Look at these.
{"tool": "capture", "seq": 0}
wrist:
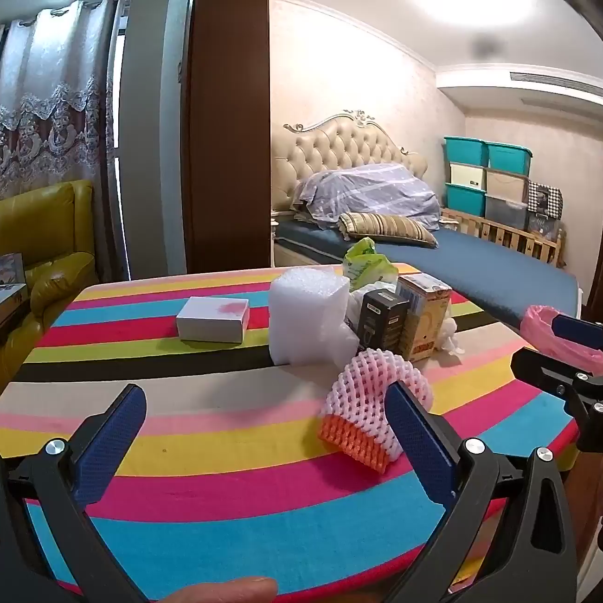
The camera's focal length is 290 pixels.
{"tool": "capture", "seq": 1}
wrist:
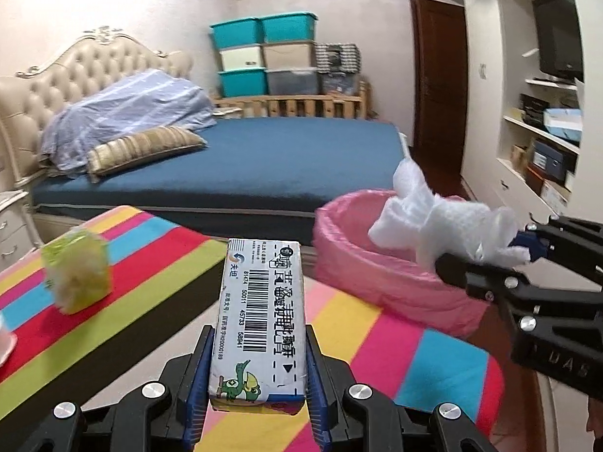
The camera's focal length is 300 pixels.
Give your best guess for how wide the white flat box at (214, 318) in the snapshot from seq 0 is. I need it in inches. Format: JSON {"answer_in": 3.8}
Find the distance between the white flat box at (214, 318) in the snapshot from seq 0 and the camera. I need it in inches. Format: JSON {"answer_in": 14.4}
